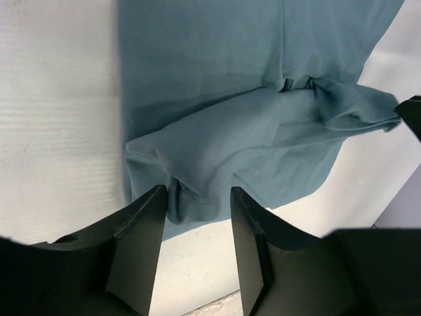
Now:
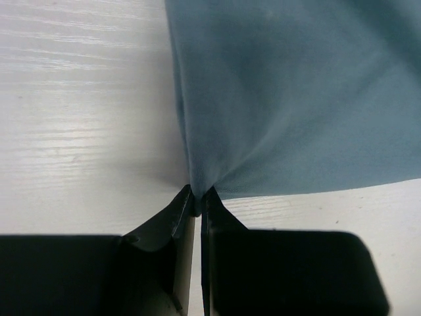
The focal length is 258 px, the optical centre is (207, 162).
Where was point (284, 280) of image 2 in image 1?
on the gripper
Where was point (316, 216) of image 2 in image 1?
[196, 237]
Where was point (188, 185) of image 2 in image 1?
on the gripper
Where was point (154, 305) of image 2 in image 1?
on the gripper
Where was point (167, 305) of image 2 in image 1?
on the gripper
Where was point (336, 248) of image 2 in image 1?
on the gripper
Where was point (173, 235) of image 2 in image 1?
on the gripper
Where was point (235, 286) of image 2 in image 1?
on the gripper
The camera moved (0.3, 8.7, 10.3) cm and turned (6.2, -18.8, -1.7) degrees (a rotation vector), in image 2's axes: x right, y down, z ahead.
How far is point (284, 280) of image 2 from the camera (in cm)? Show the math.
Same point in image 1: it moves with the camera, so can't triangulate
Depth by eye: about 3.0 cm
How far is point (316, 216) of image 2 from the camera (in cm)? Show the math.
Same point in image 1: (196, 237)
Lens distortion: small
Corrected for the turn = (196, 237) rotated by (-6.2, 18.8, 1.7) degrees = (281, 273)
Disparity in y = 273 - 216 = 57 px
Pixels from centre = 273 - 162 = 111 px
Depth = (focal length * move down - pixels from centre * move ahead) / disparity = (258 * 8.7 - 111 * 10.3) / 57 = (2244.6 - 1143.3) / 57 = 1101.3 / 57 = 19.3 cm
